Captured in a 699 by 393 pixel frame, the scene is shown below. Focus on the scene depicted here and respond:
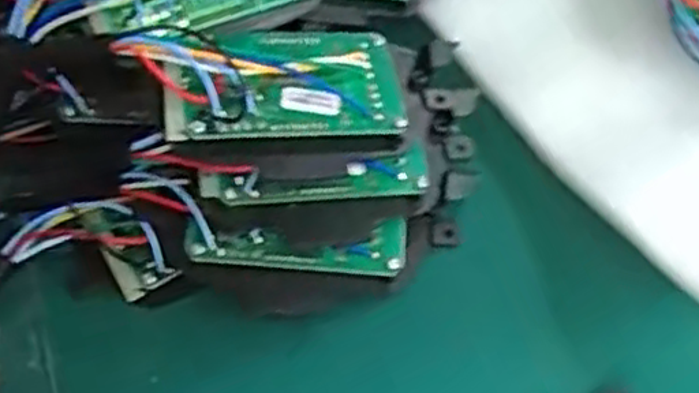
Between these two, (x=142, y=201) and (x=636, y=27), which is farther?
(x=636, y=27)

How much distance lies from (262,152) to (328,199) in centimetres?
3.0

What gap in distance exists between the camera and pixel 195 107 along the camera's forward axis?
0.30 metres

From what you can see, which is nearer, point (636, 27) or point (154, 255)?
point (154, 255)

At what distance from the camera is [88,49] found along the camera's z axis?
1.024ft

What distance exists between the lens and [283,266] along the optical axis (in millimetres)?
315

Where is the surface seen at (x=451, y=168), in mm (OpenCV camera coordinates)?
(39, -11, 332)

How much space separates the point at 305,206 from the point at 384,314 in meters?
0.05

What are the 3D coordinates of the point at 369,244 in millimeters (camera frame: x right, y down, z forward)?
(7, 17, 316)

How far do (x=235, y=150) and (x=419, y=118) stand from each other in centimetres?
7.3

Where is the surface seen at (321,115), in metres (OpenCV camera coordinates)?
(-0.010, -0.028, 0.306)

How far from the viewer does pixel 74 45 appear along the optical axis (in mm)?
315

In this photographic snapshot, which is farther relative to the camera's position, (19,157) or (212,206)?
(19,157)

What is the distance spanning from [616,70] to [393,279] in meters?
0.13

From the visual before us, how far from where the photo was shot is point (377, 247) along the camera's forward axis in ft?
1.04

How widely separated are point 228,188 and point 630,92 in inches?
6.42

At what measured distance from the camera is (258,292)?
319mm

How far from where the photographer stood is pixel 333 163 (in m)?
0.31

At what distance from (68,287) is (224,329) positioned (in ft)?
0.20

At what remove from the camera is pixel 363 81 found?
316 millimetres

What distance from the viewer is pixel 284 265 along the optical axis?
12.39 inches
